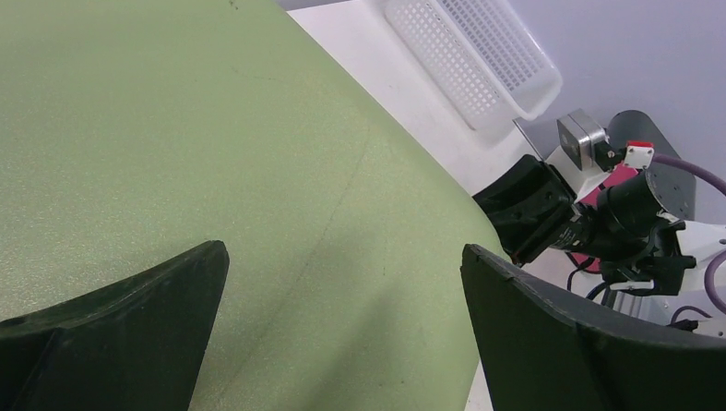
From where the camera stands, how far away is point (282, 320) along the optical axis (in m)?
0.150

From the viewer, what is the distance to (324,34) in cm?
60.2

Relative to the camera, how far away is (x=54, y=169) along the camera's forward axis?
0.405 feet

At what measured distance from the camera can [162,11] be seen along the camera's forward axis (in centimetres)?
17.3

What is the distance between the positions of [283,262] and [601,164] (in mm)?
309

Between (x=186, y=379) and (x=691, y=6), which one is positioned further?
(x=691, y=6)

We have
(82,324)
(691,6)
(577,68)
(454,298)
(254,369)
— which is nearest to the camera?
(82,324)

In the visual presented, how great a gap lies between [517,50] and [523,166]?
0.524 meters

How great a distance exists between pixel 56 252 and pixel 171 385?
53mm

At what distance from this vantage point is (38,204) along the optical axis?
0.384 ft

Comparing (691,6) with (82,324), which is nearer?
(82,324)

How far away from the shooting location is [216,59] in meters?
0.181

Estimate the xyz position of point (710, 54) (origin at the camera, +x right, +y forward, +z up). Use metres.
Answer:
(0.585, 0.675, 0.254)

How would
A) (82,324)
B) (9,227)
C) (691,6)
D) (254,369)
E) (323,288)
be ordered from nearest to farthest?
(82,324), (9,227), (254,369), (323,288), (691,6)

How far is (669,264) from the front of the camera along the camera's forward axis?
409 mm

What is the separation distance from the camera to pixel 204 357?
12.8 centimetres

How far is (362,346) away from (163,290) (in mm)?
91

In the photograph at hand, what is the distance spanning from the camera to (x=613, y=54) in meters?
0.751

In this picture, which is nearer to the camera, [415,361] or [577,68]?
[415,361]

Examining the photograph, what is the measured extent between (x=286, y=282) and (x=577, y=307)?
0.104 meters

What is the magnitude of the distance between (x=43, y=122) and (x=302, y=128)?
10.3 centimetres

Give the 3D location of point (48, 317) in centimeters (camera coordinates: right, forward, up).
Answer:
(-6.3, 7.7, -2.2)

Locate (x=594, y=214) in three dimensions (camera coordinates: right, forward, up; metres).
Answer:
(0.237, 0.410, -0.009)
